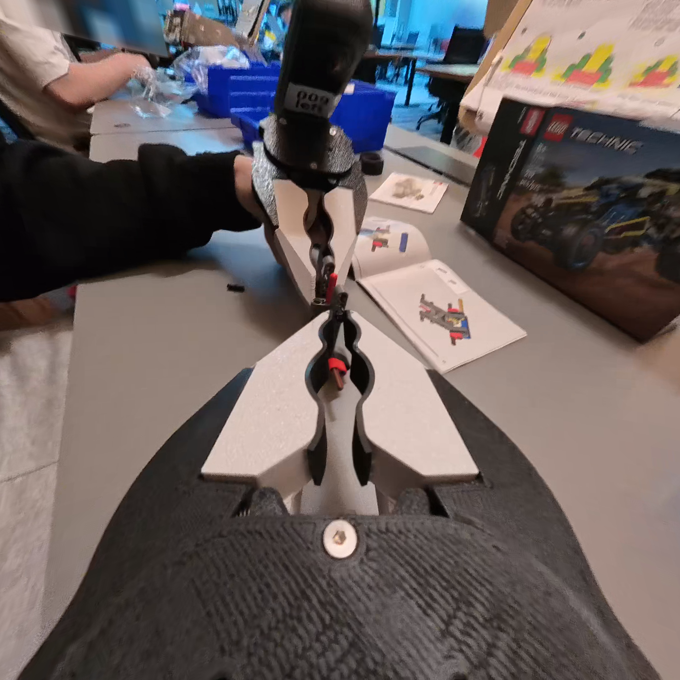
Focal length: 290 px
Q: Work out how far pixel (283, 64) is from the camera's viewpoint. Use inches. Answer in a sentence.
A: From the lens, pixel (283, 64) is about 7.5 inches away.
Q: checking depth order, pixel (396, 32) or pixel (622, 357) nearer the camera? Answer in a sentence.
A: Of the two, pixel (396, 32) and pixel (622, 357), the one nearest the camera is pixel (622, 357).
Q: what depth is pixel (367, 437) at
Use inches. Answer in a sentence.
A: The range from the camera to pixel (367, 437) is 2.8 inches.
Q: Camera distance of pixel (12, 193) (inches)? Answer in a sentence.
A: Looking through the camera, pixel (12, 193) is about 9.4 inches away.
